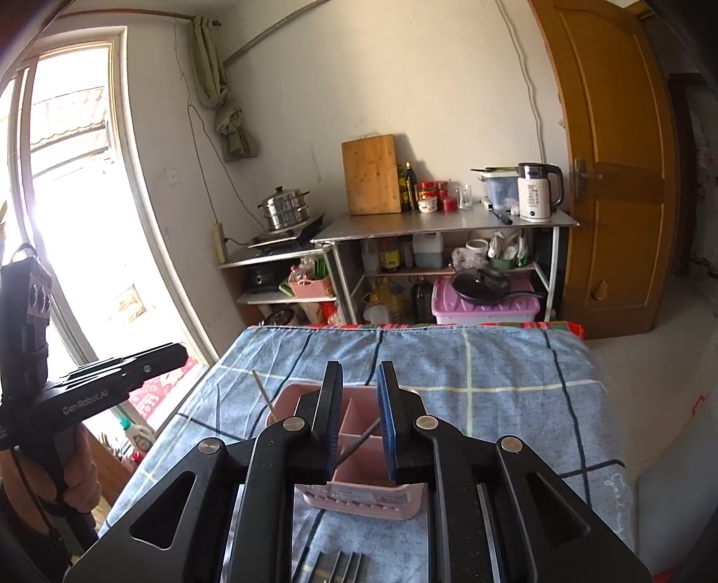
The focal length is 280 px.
Is the spot at pixel (486, 103) further back in the scene than the spot at pixel (496, 412)? Answer yes or no.
Yes
Not the pixel distance, the real one: how far is the spot at pixel (558, 200) from the spot at pixel (242, 321) (millimeters)?
1837
The spot at pixel (474, 156) is how far from the camera (millimeters)?
1229
What's the distance to the spot at pixel (574, 312) from the camera position (millimeters)?
1131
Less than 3000 millimetres between the lens and the spot at pixel (242, 321)? Answer yes or no.
Yes
The spot at pixel (448, 167) — depth (millimeters)?
1306
How far are the spot at pixel (486, 103) and the spot at pixel (448, 167) from each other (millimeters)?
445
How far does the camera sit from the spot at pixel (558, 200) (millimeters)?
832
